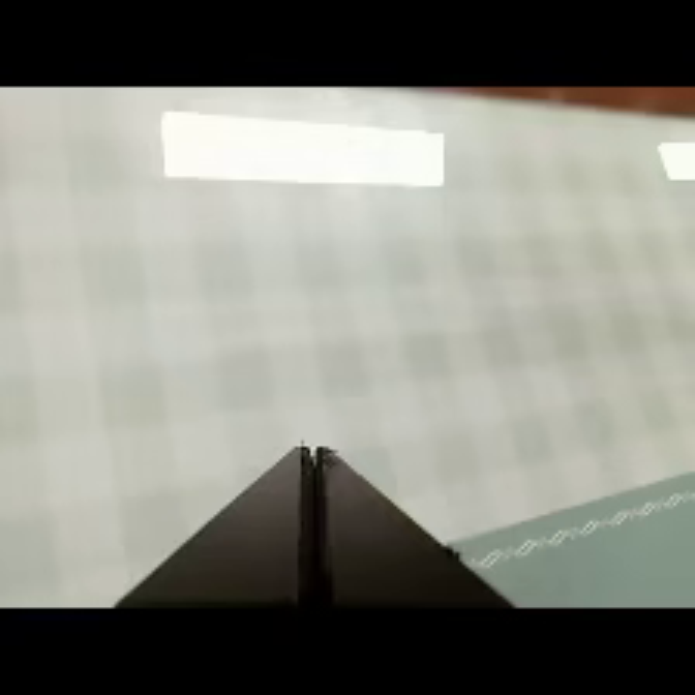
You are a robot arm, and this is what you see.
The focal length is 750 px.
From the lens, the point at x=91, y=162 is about 51.6cm away.
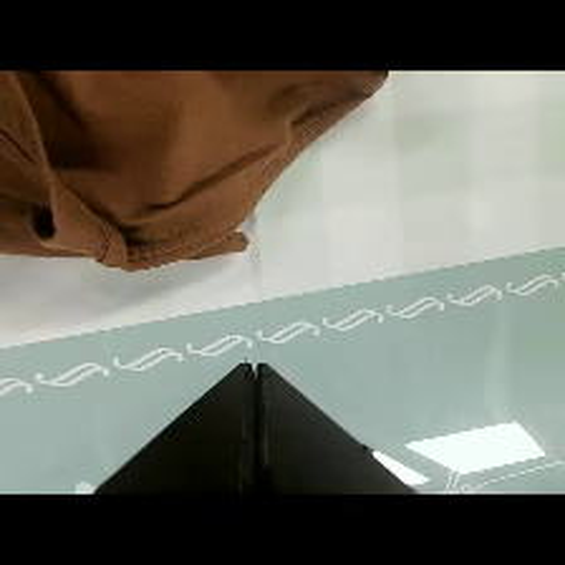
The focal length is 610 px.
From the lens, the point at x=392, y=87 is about 29.1cm away.
